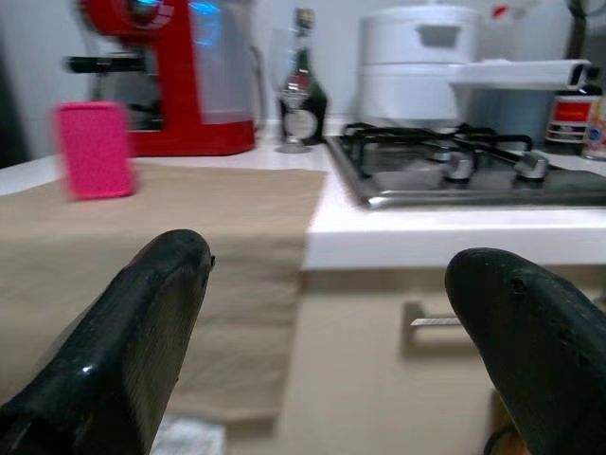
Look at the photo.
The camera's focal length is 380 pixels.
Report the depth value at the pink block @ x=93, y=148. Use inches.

The pink block @ x=93, y=148 sits about 14.3 in away.

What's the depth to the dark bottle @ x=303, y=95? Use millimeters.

I'd say 652 mm.

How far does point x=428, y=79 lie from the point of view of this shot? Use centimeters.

Looks like 58.0 cm.

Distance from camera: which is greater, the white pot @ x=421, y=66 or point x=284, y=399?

It would be the white pot @ x=421, y=66.

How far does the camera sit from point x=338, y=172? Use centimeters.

About 49.9 cm from the camera.

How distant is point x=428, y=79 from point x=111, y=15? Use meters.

Just about 0.467 m.

